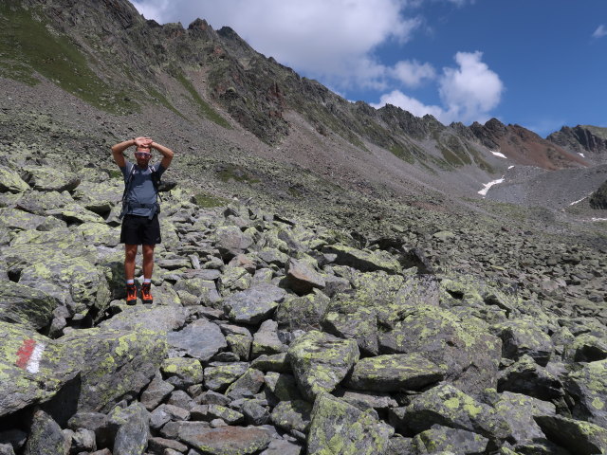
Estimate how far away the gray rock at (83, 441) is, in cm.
438.3
